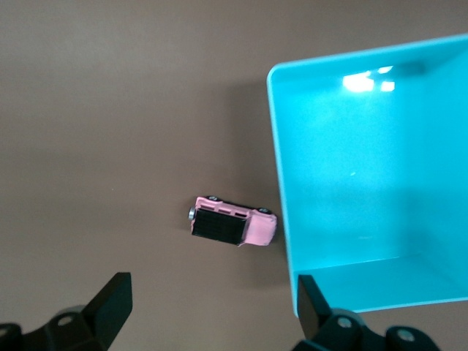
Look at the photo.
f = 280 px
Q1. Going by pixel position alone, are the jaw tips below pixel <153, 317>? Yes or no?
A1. No.

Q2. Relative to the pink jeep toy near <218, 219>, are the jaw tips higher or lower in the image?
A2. Lower.

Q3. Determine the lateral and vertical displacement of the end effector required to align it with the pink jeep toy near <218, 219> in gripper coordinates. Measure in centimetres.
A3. Left: 1cm, then down: 3cm.

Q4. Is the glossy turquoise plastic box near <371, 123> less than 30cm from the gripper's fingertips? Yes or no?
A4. No.

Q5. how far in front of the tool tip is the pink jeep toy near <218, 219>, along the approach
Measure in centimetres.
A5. Approximately 24cm.

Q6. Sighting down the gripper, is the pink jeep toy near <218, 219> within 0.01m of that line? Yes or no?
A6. No.

